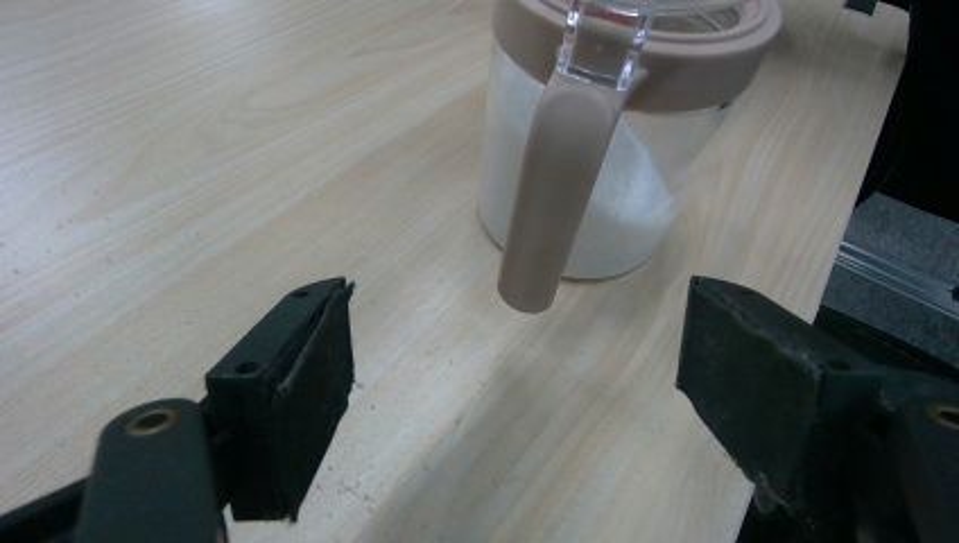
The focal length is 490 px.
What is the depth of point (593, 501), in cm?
14.0
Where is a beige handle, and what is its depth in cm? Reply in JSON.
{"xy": [580, 107], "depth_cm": 10.8}
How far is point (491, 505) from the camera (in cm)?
13.6
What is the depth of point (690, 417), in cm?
15.8
